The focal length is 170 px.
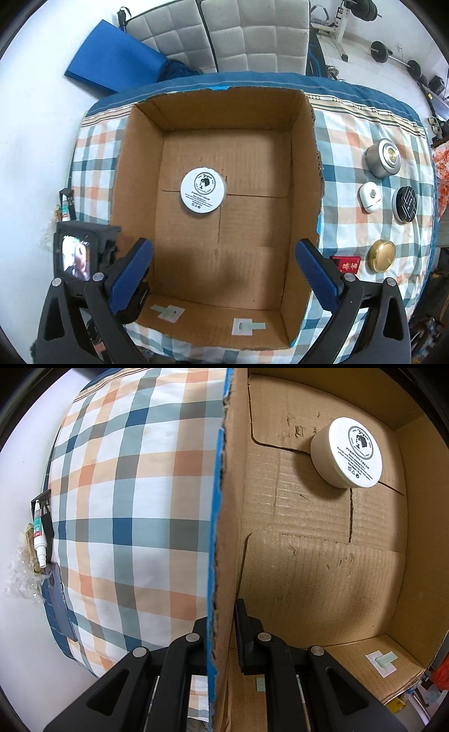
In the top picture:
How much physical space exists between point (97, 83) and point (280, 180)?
27.95 inches

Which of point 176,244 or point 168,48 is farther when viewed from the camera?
point 168,48

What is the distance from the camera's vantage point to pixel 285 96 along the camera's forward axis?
0.199 m

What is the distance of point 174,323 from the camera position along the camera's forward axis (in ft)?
0.631

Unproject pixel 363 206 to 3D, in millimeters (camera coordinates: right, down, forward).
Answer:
(257, 30, 237)

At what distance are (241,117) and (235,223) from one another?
0.175 metres

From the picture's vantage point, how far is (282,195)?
0.272 meters

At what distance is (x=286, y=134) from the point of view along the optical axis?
28.3 centimetres

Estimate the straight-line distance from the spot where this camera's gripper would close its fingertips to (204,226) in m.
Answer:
0.167

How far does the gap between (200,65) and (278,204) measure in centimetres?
80.2

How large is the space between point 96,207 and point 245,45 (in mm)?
758

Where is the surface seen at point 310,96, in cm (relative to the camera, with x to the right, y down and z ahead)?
(17.6, -19.0, 28.2)

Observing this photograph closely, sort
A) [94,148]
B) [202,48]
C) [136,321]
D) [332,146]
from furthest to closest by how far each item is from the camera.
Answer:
[202,48] → [94,148] → [332,146] → [136,321]

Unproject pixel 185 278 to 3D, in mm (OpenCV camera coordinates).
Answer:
(-69, 162, 278)

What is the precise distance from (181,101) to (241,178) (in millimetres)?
156

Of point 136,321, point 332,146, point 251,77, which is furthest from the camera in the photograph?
point 251,77

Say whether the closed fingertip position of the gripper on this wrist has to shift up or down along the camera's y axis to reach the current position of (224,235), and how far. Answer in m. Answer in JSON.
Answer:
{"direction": "down", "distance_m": 0.041}

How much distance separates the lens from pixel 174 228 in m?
0.298

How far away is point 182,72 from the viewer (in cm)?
66.8

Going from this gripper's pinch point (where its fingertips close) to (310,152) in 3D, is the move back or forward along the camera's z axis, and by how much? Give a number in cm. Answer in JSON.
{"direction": "forward", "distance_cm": 5.3}

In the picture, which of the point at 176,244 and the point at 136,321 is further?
the point at 176,244

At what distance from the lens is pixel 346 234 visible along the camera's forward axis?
240 millimetres

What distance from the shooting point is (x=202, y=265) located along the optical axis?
0.277 metres

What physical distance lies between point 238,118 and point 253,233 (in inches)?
7.48

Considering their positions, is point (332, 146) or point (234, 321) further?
point (332, 146)

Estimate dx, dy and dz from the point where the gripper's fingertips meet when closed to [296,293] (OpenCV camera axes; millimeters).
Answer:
(95, 99, 53)

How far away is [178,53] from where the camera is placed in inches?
25.12
